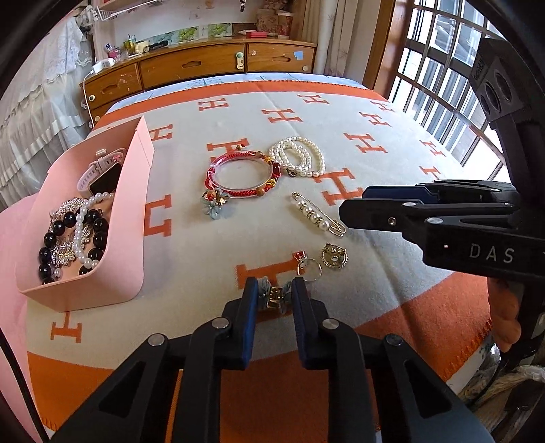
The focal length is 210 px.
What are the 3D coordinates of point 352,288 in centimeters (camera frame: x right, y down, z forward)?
(5.5, 3.9, 13.2)

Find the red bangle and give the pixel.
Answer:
(244, 176)

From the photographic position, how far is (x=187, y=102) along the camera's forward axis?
28.8 cm

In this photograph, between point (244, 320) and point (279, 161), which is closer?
point (244, 320)

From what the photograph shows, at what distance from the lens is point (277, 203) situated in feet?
0.553

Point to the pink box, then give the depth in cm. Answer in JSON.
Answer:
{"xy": [131, 218], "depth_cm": 12.5}

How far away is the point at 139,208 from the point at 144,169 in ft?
0.162

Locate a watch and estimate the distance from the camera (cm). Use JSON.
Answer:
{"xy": [102, 177], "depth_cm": 14.8}

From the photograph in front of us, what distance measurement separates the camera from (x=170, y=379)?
5.6 cm

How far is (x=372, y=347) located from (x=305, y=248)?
8.9 centimetres

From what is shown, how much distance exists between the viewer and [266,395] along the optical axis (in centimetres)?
9.2

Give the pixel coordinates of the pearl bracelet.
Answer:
(298, 156)

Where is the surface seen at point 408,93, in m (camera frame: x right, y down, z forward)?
(0.578, -0.580, 0.597)

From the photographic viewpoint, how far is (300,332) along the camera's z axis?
0.079 meters

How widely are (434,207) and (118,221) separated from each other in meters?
0.172

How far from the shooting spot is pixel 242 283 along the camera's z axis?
5.14 inches

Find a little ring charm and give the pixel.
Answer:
[308,268]

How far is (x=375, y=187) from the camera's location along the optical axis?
0.458ft

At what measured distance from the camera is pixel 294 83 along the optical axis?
0.361m

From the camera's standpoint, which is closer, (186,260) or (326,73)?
(186,260)

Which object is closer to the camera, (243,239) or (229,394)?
(229,394)

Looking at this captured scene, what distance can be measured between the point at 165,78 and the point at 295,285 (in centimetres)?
104.9
